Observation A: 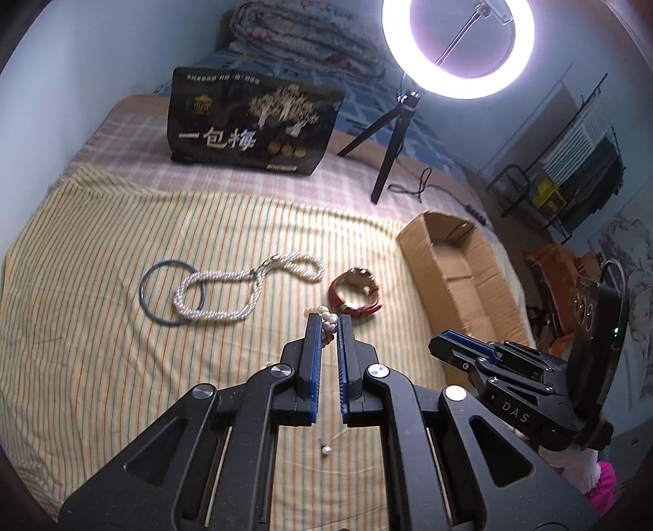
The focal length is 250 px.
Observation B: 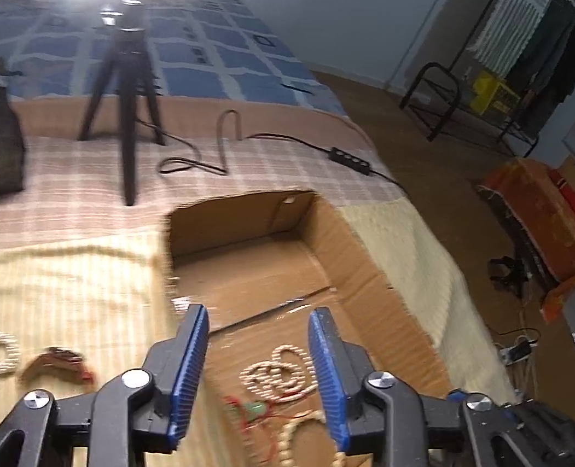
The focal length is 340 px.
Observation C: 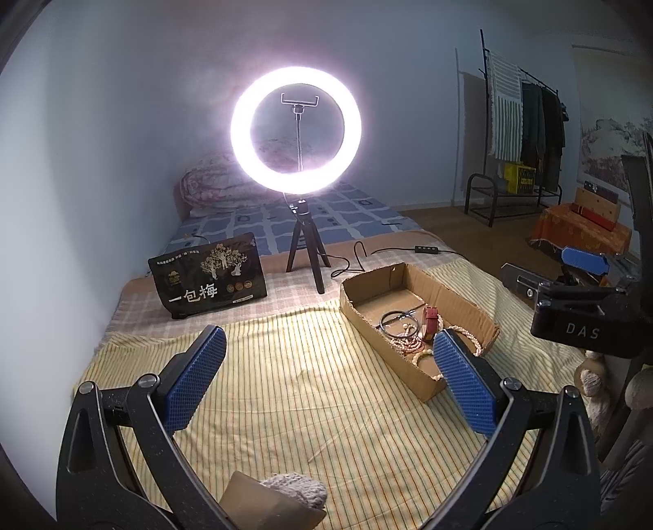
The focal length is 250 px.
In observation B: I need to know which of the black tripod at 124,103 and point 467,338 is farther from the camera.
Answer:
point 467,338
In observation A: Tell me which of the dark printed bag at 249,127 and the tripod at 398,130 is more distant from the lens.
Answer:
the tripod
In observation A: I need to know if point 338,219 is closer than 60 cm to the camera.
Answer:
yes
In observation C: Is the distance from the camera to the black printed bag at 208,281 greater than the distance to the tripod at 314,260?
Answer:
no
